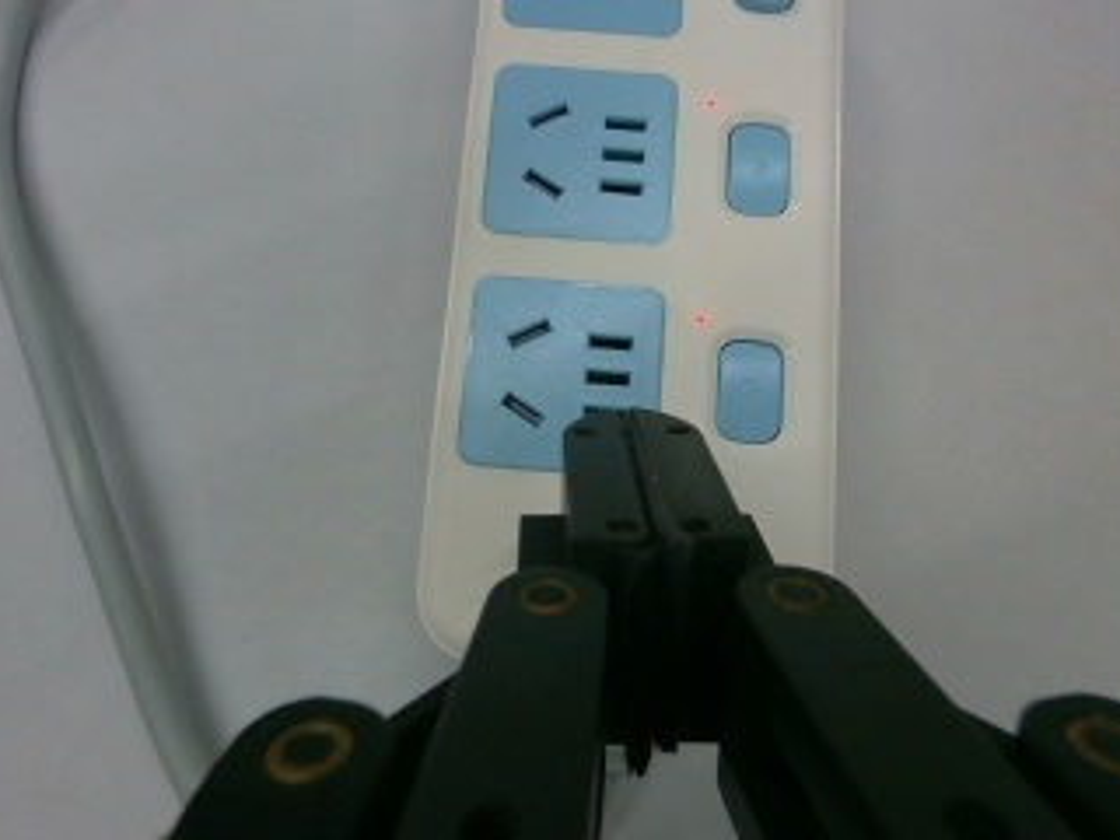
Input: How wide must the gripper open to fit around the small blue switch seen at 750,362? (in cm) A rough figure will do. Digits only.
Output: 1
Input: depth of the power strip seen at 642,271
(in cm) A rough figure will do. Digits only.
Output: 14
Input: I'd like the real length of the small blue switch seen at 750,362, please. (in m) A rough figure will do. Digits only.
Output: 0.02
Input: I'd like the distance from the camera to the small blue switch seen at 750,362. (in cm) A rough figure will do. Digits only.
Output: 13
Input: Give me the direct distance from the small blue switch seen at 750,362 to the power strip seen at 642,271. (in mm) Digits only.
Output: 25
